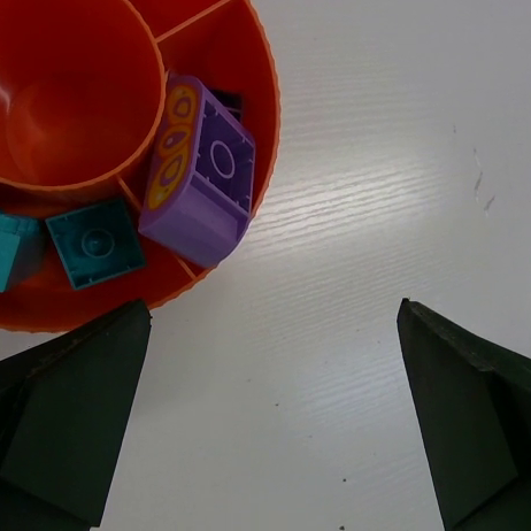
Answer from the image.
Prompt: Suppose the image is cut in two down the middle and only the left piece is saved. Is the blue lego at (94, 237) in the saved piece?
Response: Yes.

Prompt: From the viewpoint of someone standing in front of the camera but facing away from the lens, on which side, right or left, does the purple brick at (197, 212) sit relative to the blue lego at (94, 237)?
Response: Right.

